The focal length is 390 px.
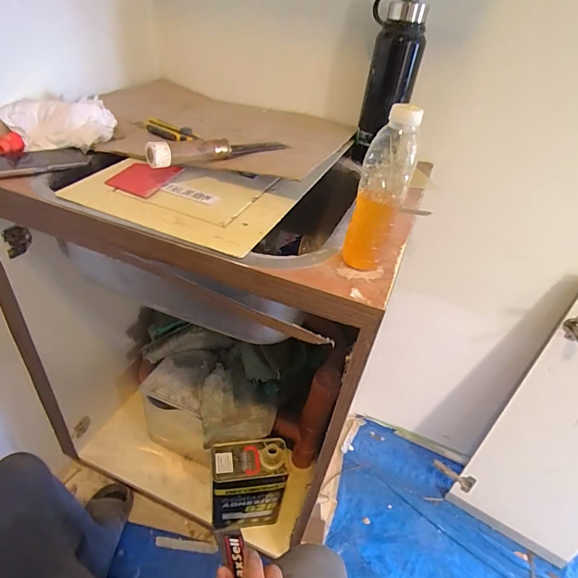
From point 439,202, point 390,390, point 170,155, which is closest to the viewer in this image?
point 170,155

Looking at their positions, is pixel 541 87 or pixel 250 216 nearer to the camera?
pixel 250 216

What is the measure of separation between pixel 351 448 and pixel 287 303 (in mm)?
950

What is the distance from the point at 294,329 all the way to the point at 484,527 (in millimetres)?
1073

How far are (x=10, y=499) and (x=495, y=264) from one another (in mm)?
1069

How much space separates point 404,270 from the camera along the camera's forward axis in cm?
104.2

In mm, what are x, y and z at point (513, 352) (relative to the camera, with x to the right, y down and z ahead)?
(552, 159, 982)

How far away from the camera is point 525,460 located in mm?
1013

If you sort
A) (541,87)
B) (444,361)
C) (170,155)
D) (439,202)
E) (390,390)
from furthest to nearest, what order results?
(390,390), (444,361), (439,202), (541,87), (170,155)

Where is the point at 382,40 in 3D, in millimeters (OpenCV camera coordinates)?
(160, -426, 719)

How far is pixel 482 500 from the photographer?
1098mm

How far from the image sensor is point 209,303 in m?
0.540

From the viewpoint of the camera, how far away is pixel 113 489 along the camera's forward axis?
40.26 inches

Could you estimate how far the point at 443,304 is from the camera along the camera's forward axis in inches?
40.35

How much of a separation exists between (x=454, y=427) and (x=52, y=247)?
1.166 metres

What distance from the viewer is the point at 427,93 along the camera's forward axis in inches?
34.31

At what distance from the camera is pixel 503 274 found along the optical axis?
966 mm

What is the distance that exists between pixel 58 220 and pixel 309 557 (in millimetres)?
605

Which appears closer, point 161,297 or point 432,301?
point 161,297

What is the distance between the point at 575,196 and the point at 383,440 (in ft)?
2.866

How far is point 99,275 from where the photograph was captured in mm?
636

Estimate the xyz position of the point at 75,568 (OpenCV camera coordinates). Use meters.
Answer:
(-0.278, 0.364, 0.474)
